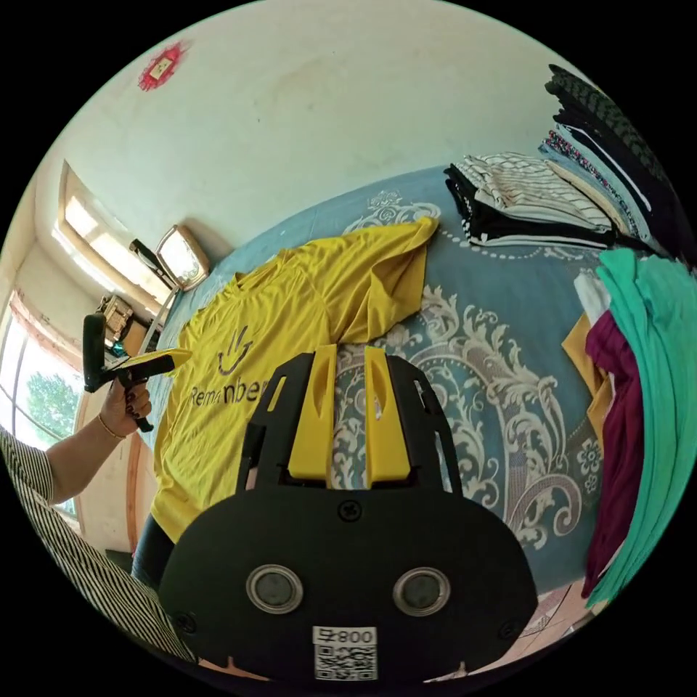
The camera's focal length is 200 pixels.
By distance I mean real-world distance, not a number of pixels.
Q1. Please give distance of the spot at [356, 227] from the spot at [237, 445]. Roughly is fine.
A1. About 65 cm apart.

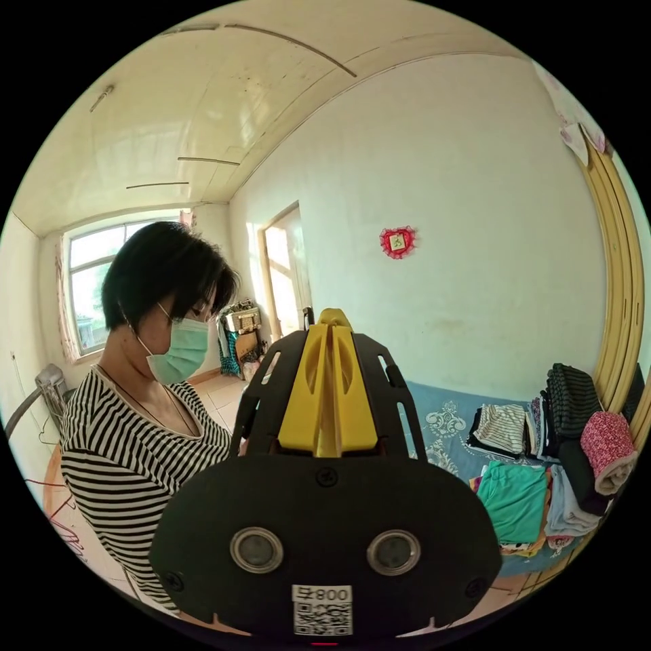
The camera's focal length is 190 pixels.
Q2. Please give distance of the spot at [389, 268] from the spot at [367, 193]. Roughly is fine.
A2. About 77 cm apart.

